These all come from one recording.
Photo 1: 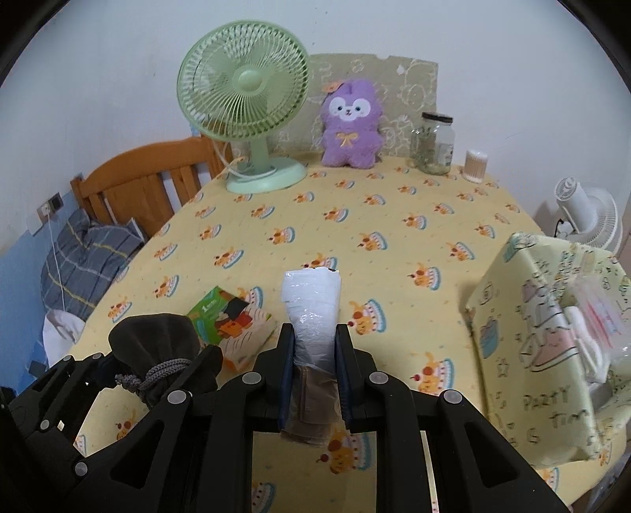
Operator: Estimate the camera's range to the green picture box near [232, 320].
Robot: 7.4 in
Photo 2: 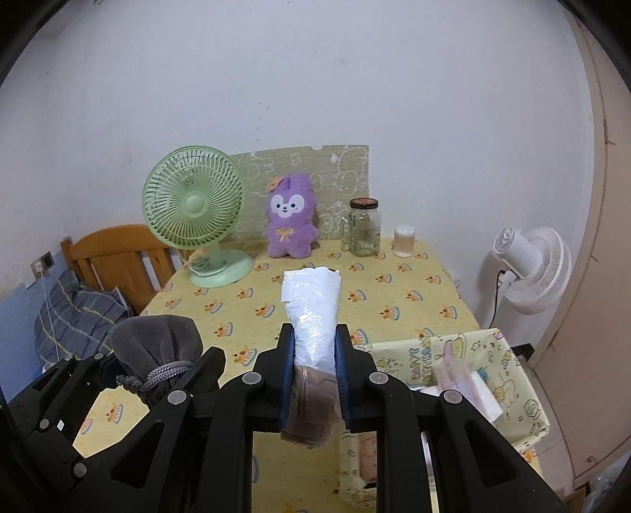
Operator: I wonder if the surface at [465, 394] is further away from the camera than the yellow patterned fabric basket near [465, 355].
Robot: No
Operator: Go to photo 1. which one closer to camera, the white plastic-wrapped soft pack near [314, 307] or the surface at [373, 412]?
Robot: The surface at [373, 412]
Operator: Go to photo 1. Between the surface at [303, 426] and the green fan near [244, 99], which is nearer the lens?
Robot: The surface at [303, 426]
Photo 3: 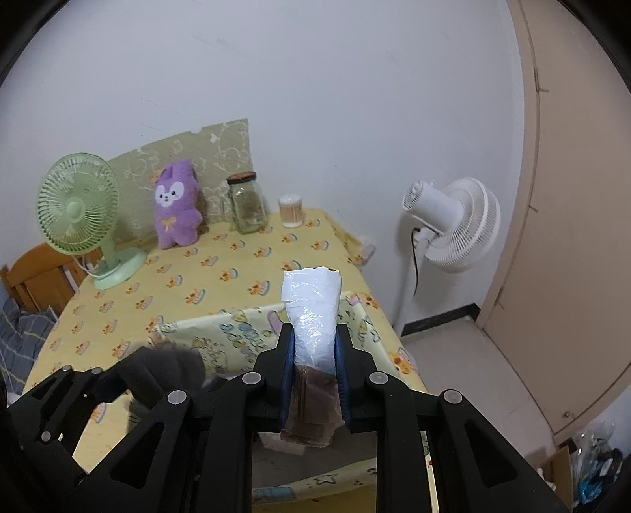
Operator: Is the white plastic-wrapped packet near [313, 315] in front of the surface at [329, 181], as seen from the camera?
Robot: Yes
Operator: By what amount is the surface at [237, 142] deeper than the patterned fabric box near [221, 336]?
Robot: 13.5 in
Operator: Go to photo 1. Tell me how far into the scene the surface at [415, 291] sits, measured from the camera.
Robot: 9.0 in
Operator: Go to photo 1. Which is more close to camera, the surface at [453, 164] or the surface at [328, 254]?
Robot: The surface at [328, 254]
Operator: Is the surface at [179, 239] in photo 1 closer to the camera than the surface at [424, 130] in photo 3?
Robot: Yes
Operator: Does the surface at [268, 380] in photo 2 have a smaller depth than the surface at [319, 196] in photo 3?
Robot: Yes
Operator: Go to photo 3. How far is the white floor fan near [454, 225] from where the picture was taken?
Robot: 22.1 in
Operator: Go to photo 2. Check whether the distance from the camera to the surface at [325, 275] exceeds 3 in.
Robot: Yes
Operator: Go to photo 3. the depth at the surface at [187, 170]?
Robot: 20.4 in
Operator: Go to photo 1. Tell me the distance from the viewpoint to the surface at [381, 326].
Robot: 8.0 in
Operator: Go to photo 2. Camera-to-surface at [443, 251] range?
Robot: 28.0 in
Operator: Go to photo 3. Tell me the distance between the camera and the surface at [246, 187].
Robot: 20.1 in
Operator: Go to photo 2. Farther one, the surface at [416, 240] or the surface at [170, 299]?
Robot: The surface at [416, 240]
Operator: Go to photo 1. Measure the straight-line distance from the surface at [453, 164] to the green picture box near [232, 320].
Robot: 25.4 in
